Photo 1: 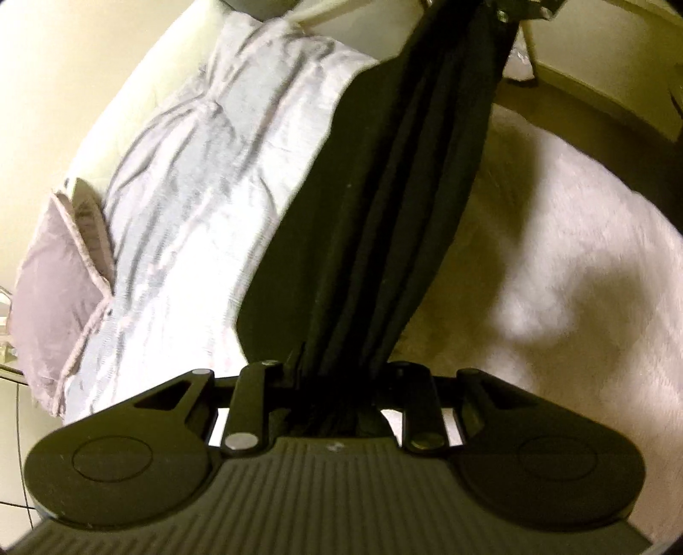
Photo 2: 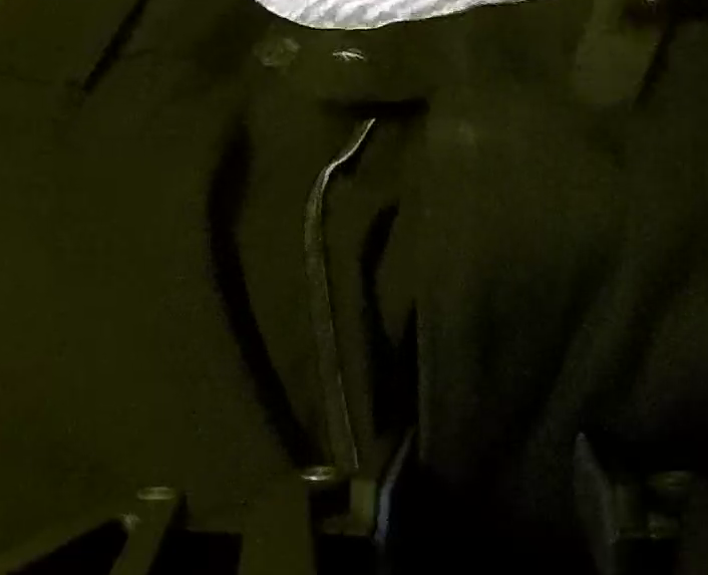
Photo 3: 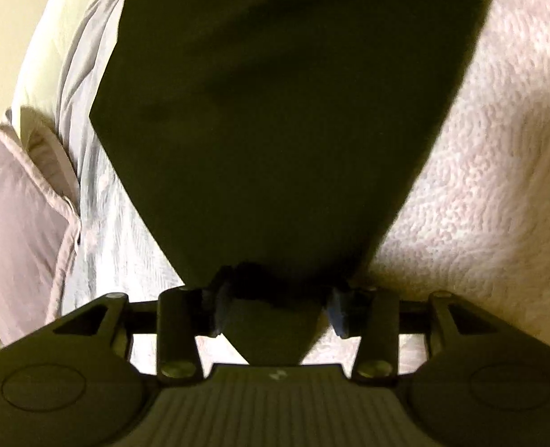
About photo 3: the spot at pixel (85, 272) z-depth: 48 centimetres
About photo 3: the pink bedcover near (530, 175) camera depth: 8 centimetres
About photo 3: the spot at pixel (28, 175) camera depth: 62 centimetres
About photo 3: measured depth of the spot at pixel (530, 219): 8 centimetres
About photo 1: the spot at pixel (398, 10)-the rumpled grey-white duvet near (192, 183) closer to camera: the rumpled grey-white duvet near (192, 183)
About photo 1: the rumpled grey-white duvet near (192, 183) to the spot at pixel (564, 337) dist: 64 centimetres
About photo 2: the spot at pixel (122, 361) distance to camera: 17 centimetres
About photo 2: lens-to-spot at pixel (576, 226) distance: 16 centimetres
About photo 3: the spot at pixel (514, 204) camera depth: 9 centimetres
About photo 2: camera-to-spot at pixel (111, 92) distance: 21 centimetres
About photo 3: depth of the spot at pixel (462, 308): 9 centimetres
